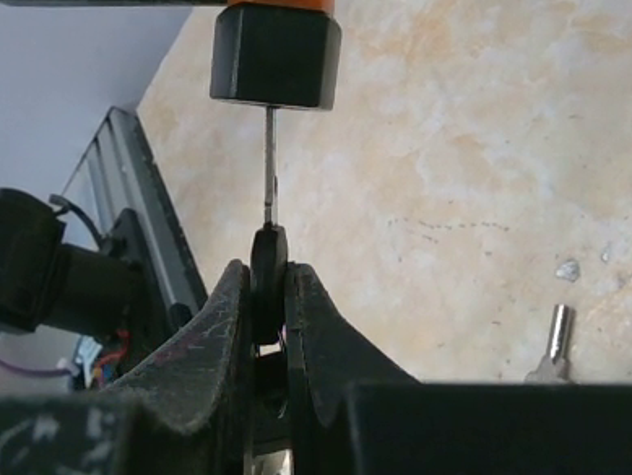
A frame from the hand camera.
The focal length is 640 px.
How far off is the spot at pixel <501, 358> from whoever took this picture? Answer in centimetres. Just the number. 24.3
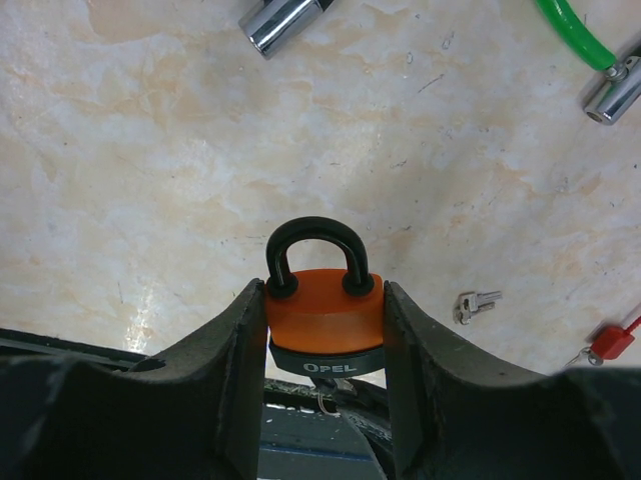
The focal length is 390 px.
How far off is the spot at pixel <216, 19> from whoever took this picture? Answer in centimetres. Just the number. 21.3
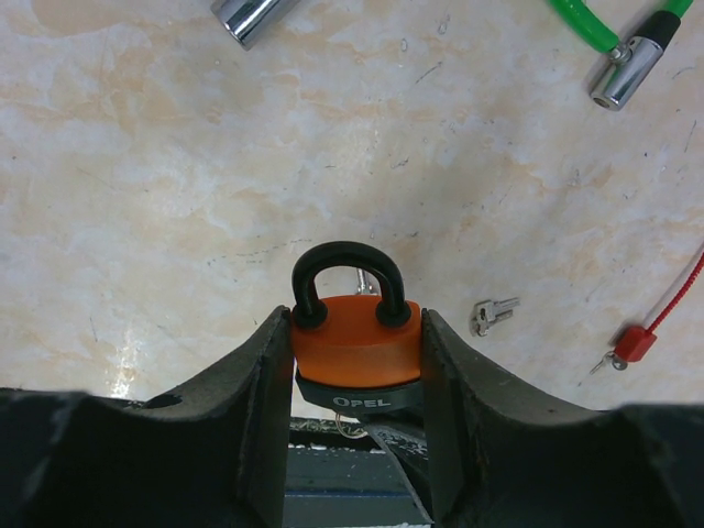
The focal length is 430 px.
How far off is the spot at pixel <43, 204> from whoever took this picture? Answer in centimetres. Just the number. 23.3
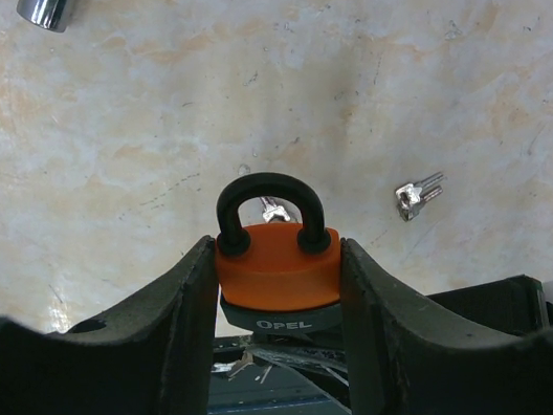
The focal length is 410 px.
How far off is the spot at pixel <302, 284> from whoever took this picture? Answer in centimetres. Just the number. 13.9
